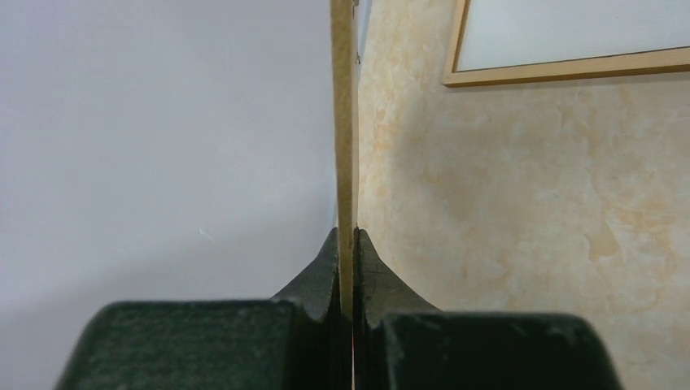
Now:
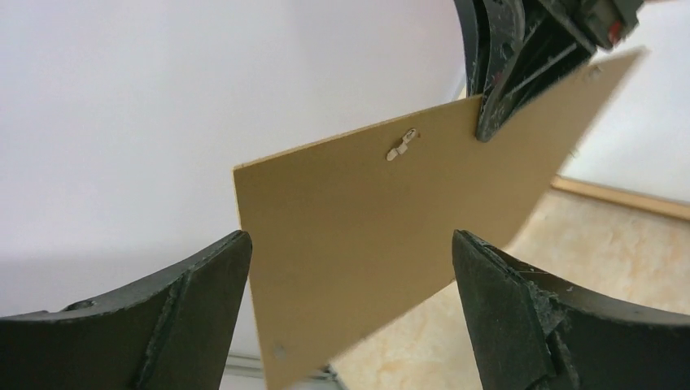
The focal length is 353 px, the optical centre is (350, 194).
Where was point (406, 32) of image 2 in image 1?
out of view
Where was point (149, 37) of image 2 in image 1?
out of view
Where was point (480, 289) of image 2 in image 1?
on the gripper
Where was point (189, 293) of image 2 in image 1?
on the gripper
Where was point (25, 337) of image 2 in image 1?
on the gripper
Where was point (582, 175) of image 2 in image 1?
[516, 59]
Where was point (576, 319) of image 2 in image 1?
on the gripper
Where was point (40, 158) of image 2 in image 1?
out of view
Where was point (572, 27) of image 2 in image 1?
moved
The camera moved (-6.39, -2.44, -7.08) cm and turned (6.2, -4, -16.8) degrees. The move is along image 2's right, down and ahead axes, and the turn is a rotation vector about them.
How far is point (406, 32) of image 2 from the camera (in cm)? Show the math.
Match in image 1: out of view, so can't triangulate
Estimated depth: about 72.4 cm
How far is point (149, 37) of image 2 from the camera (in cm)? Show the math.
Match in image 1: out of view, so can't triangulate
Estimated depth: about 52.0 cm
